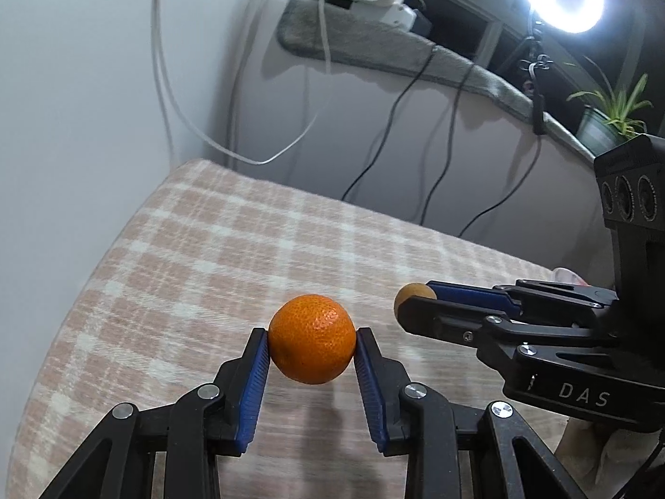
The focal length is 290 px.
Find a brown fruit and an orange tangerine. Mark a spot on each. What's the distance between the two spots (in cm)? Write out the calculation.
Brown fruit: at (413, 291), depth ≈ 14.6 cm
Orange tangerine: at (312, 338), depth ≈ 10.3 cm
Difference in the image plane ≈ 5.4 cm
Depth difference = 14.6 − 10.3 = 4.3 cm
Distance = √(difference in the image plane² + depth difference²) = √(5.4² + 4.3²) = 6.9 cm
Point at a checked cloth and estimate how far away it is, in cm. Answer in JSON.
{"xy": [232, 249], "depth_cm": 20.0}
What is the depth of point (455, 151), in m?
0.402
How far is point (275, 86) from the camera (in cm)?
35.5
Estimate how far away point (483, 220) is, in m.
0.487
